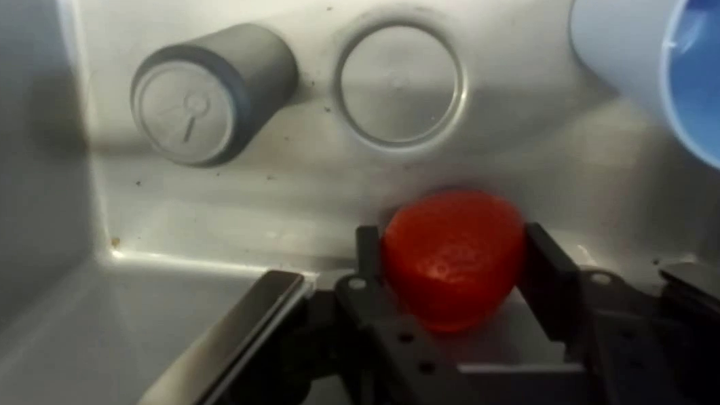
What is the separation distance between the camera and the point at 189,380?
90mm

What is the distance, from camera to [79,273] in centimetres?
17.8

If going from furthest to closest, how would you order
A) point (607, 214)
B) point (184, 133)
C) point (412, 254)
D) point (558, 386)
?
point (607, 214)
point (412, 254)
point (184, 133)
point (558, 386)

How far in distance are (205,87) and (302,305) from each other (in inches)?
2.14

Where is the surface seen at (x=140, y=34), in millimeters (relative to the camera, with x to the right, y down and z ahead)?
(-71, -54, 161)

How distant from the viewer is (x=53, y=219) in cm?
16.5

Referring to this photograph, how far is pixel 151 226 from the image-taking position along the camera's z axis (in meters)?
0.186

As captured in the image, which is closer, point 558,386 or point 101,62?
point 558,386

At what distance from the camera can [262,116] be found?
0.428 ft

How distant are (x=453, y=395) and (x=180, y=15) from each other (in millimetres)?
140

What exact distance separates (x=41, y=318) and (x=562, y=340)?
0.515 feet

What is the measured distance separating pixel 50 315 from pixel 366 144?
0.379 feet

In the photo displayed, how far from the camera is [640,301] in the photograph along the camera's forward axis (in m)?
0.119

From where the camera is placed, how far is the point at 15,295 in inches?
6.02

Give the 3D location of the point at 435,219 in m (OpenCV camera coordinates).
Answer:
(0.023, 0.005, 0.154)

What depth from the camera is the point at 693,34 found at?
138 millimetres

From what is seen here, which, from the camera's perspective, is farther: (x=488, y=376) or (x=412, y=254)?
(x=412, y=254)

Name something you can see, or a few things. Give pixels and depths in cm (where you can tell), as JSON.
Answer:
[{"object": "blue cup", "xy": [716, 68]}, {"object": "red toy", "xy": [455, 271], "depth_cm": 14.3}, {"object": "sink", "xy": [207, 208], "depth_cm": 18.2}, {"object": "grey can", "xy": [215, 95], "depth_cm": 11.1}]
